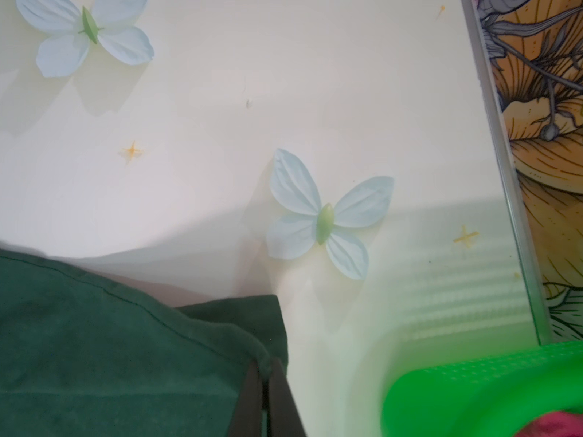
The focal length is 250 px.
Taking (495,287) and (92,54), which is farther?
(495,287)

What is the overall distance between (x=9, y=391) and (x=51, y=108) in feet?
0.628

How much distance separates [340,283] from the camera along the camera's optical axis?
20.4cm

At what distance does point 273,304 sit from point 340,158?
13.0cm

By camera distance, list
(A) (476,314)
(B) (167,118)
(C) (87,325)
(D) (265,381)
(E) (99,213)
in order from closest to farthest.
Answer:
(D) (265,381)
(C) (87,325)
(E) (99,213)
(B) (167,118)
(A) (476,314)

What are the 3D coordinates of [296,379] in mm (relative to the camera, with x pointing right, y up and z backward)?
(3, -116, -186)

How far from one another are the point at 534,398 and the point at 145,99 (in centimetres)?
30.8

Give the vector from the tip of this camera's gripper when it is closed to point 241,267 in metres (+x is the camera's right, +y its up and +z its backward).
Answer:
(-0.030, 0.017, -0.097)

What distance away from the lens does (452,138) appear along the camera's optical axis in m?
0.250

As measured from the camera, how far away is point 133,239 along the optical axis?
17.6cm

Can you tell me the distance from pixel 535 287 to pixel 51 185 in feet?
1.356

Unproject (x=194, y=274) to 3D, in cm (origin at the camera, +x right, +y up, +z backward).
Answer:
(-7.6, -4.1, -18.1)

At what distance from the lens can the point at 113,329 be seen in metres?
0.152

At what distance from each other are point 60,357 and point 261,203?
0.562 feet

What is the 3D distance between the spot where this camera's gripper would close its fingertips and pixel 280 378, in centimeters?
1.6

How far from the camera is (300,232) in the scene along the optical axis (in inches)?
8.03

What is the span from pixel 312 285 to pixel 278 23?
0.223m

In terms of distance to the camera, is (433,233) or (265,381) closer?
(265,381)

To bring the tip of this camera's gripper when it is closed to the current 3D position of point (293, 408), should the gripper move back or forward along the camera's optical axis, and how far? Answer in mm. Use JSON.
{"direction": "back", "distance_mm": 25}

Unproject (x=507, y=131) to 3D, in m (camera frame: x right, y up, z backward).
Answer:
(0.235, 0.089, -0.302)

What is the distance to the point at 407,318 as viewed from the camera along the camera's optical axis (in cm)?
21.1

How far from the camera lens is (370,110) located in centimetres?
23.6

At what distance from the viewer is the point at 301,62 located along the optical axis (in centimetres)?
23.0

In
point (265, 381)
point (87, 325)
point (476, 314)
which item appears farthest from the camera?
point (476, 314)

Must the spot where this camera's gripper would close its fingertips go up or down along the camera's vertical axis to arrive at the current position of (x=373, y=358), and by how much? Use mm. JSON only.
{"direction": "down", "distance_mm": 50}

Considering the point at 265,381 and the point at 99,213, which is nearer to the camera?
the point at 265,381

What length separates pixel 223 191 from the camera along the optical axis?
0.196 metres
